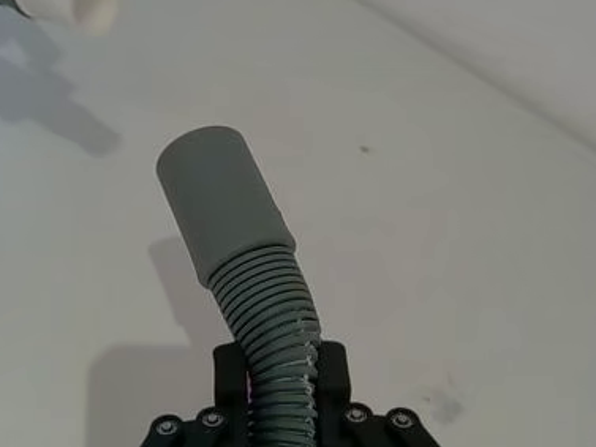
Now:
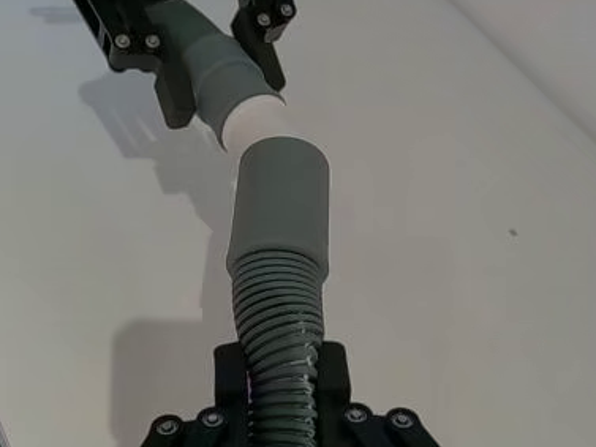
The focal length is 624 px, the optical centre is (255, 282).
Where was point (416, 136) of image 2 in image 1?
[253, 73]
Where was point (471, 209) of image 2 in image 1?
[320, 131]
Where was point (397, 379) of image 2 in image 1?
hidden
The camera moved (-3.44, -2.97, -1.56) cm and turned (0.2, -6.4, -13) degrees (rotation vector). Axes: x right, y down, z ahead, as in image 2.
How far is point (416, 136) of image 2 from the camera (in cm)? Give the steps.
In image 1: (253, 73)
Lens distortion: small
Without the rotation = (253, 73) rotated by (-0.2, 6.4, 13) degrees = (370, 86)
Disparity in y = 86 - 136 = -50 px
Pixels from centre = 86 - 282 = -196 px
Depth = (focal length · move down - pixels from centre · move ahead) / disparity = (624 · (-2.97) - (-196) · (-1.56)) / (-50) = (-1853.28 - 305.76) / (-50) = -2159.04 / (-50) = 43.2 cm
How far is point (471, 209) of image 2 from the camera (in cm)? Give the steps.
In image 1: (320, 131)
Lens distortion: small
Without the rotation = (320, 131) rotated by (-0.2, 6.4, 13) degrees = (424, 157)
Disparity in y = 157 - 209 = -52 px
Pixels from centre = 157 - 282 = -125 px
Depth = (focal length · move down - pixels from centre · move ahead) / disparity = (624 · (-2.97) - (-125) · (-1.56)) / (-52) = (-1853.28 - 195) / (-52) = -2048.28 / (-52) = 39.4 cm
